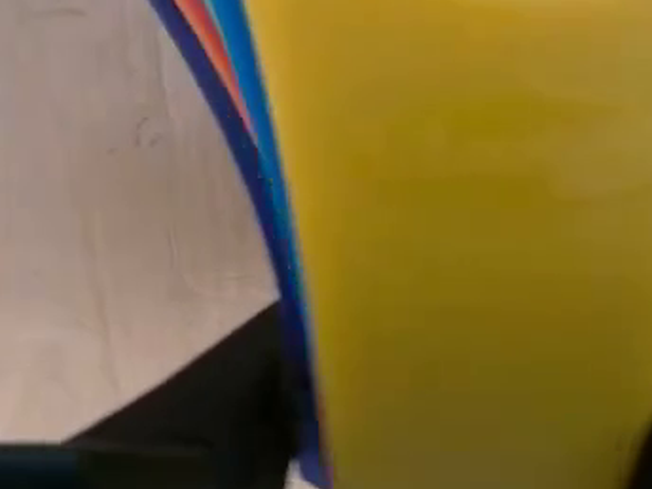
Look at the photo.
A string stretched from the spot at pixel 141,355 to the spot at pixel 647,417 would measure 9.6 centimeters.
Between the spot at pixel 137,364 and the spot at pixel 355,196, the one more in the foreground is the spot at pixel 355,196.
In the depth comparison of the spot at pixel 105,54 and the spot at pixel 374,184, the closer one is the spot at pixel 374,184.
The depth gap between the spot at pixel 86,436 and the farther spot at pixel 141,355 is 6.5 centimeters.
From the lens, the spot at pixel 647,417 is about 6.5 centimeters away.
